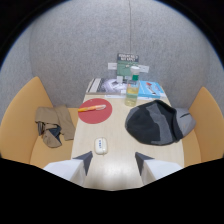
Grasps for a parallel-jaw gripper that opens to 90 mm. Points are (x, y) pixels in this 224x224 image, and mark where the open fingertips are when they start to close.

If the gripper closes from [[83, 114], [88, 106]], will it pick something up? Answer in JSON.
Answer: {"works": true}

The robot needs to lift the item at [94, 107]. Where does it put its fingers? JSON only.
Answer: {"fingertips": [[85, 115], [87, 106]]}

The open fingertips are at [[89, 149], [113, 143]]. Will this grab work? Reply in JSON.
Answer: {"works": true}

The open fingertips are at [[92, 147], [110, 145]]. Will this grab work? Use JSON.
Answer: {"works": true}

